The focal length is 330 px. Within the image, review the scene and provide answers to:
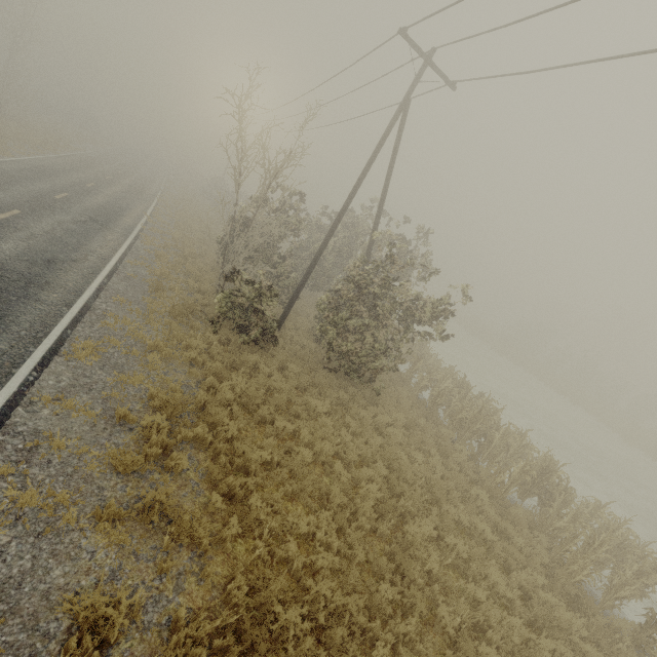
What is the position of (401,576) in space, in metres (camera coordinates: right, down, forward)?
(1.46, 4.92, 6.52)

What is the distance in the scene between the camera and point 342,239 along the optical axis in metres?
20.3

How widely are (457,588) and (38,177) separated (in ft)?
84.9

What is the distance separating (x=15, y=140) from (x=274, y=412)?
100 feet

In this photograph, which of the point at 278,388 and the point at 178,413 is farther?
the point at 278,388

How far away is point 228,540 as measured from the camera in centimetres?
562

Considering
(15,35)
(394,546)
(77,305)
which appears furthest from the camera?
(15,35)

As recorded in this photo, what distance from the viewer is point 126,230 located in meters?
17.3

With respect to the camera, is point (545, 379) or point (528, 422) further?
point (545, 379)

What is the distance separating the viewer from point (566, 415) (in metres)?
30.5

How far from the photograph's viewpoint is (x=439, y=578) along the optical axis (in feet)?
23.0

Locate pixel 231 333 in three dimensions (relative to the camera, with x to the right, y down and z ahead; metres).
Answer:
(-3.67, 0.17, 12.43)

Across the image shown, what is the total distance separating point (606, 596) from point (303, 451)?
8789mm

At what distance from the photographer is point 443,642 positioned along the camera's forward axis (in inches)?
238

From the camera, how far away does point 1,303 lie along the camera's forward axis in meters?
7.94

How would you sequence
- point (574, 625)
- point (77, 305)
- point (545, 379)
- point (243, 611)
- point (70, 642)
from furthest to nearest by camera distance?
point (545, 379) > point (77, 305) > point (574, 625) > point (243, 611) > point (70, 642)

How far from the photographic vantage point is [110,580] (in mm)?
4465

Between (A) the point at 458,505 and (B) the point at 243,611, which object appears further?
(A) the point at 458,505

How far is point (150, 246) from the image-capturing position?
1727cm

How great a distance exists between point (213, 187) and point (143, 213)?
83.8ft

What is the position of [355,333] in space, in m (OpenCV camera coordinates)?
(1.03, 0.18, 12.46)

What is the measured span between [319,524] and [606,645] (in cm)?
733
